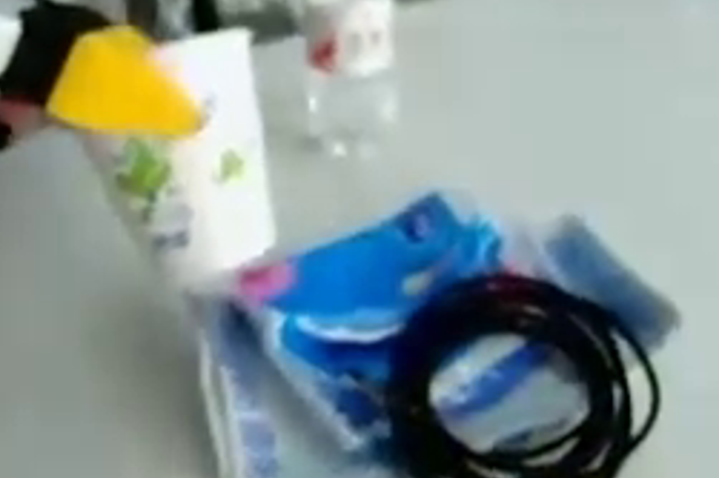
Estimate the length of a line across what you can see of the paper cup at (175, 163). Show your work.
Physical size ~ 5.8 cm
Opposite edges: (100, 174), (265, 151)
Apparent size = sqrt((265 - 100)**2 + (174 - 151)**2) = 167 px
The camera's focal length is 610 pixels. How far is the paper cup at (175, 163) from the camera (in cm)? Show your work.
Distance from the camera = focal length * physical size / apparent size = 610 * 5.8 / 167 = 21.2 cm
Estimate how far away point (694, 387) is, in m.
0.241
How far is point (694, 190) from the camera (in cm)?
35.7
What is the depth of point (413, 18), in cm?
64.1
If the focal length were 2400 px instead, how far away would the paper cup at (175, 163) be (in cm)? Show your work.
Distance from the camera = focal length * physical size / apparent size = 2400 * 5.8 / 167 = 83.4 cm
